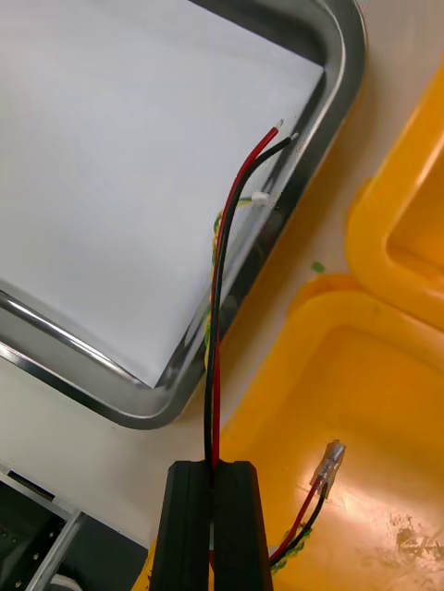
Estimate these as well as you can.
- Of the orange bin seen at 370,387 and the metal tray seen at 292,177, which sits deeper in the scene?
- the orange bin
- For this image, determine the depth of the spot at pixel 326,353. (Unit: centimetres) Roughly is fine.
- 22 centimetres
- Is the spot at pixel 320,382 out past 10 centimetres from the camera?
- yes
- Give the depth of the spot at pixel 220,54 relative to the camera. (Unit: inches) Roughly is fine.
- 7 inches
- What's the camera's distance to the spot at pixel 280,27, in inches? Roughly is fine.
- 7 inches
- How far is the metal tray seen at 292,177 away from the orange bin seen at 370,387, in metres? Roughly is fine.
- 0.14 metres
